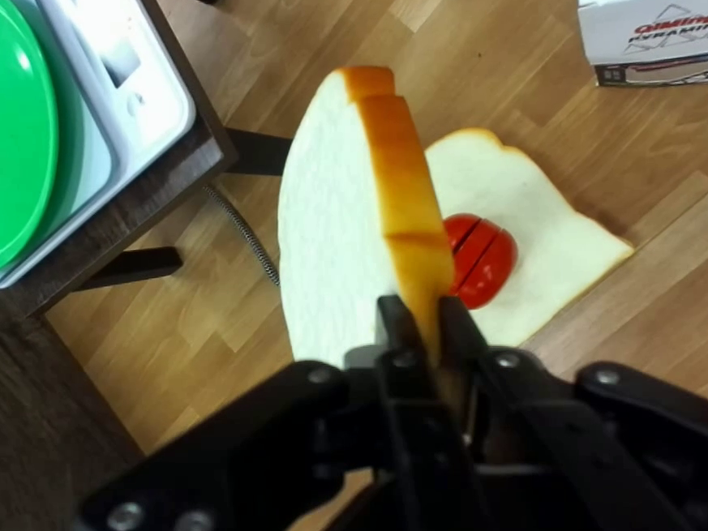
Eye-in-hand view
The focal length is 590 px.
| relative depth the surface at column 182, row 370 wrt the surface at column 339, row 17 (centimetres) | 10.2 |
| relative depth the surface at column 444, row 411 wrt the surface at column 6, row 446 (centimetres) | -38.0 |
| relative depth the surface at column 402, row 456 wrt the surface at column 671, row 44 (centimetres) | -18.3 |
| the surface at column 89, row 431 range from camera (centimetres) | 54.7 |
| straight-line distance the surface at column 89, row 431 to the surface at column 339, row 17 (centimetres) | 42.9 |
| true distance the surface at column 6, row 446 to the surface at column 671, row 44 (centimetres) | 54.1 |
